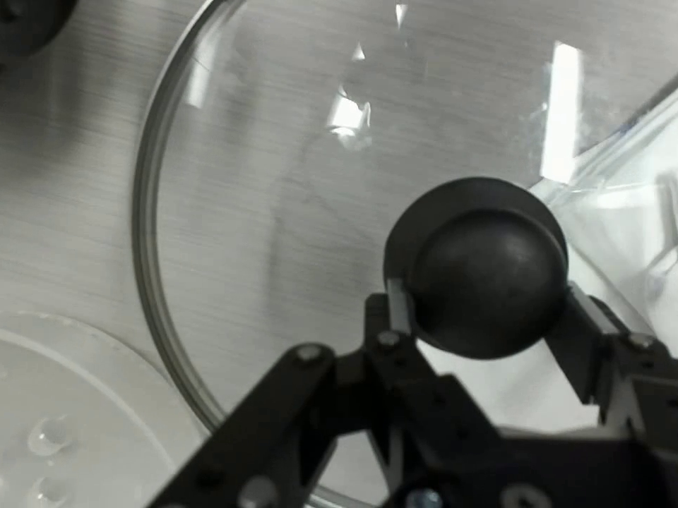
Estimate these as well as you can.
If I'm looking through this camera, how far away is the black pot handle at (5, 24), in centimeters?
18.5 centimeters
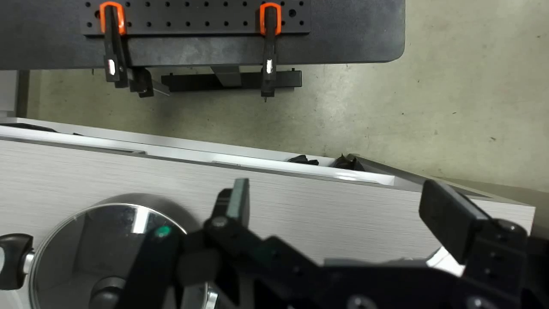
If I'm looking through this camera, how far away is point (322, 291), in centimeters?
7.7 centimeters
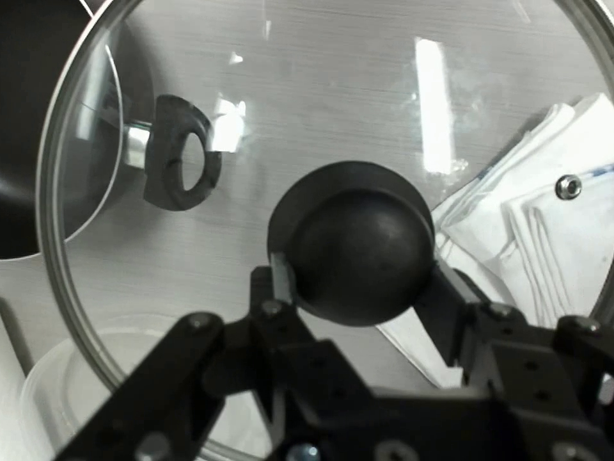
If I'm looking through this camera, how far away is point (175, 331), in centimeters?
11.1 centimeters
